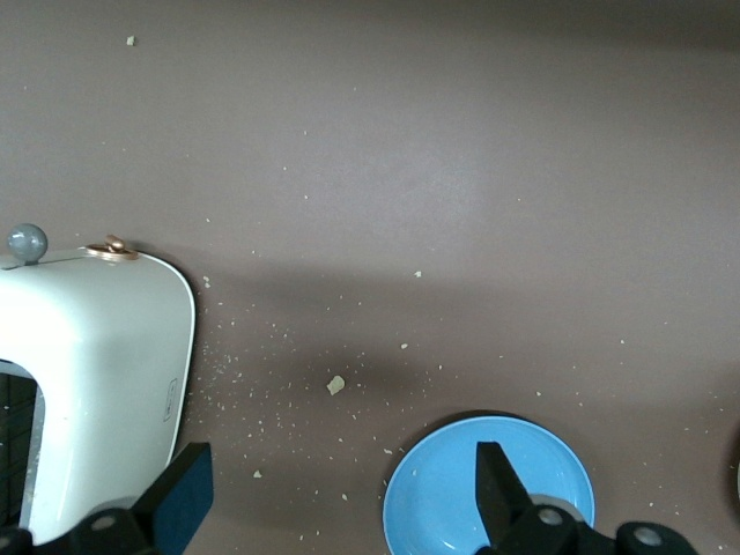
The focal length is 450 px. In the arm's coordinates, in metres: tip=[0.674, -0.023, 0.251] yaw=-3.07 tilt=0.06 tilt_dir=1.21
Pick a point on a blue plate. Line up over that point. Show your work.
Blue plate: pixel (430, 511)
Going straight down, the gripper lands at: (370, 308)
Gap right in the picture ~ 0.055 m
Gap up in the picture ~ -0.201 m
Picture right, in the arm's axes = (cos(yaw), sin(yaw)) = (cos(-3.07), sin(-3.07)) = (-0.997, -0.072)
Picture up, in the arm's axes = (-sin(yaw), cos(yaw)) = (0.072, -0.997)
Move = gap right * picture right + gap up * picture up = 0.055 * (-0.997, -0.072) + (-0.201) * (0.072, -0.997) = (-0.069, 0.196) m
Target = tip + move = (0.674, -0.023) + (-0.069, 0.196) = (0.605, 0.173) m
Distance to move = sqrt((-0.069)**2 + 0.196**2) = 0.208 m
Lined up before moving (within 0.02 m)? 0.208 >= 0.02, so no
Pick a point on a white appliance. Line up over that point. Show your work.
White appliance: pixel (98, 317)
Going straight down, the gripper lands at: (370, 308)
Gap right in the picture ~ -0.166 m
Gap up in the picture ~ 0.027 m, after correcting for the viewing angle (in raw pixels, the point is below the landing spot)
Picture right, in the arm's axes = (cos(yaw), sin(yaw)) = (cos(-3.07), sin(-3.07)) = (-0.997, -0.072)
Picture up, in the arm's axes = (-sin(yaw), cos(yaw)) = (0.072, -0.997)
Move = gap right * picture right + gap up * picture up = -0.166 * (-0.997, -0.072) + 0.027 * (0.072, -0.997) = (0.167, -0.015) m
Target = tip + move = (0.674, -0.023) + (0.167, -0.015) = (0.841, -0.038) m
Distance to move = sqrt(0.167**2 + (-0.015)**2) = 0.168 m
Lined up before moving (within 0.02 m)? 0.168 >= 0.02, so no
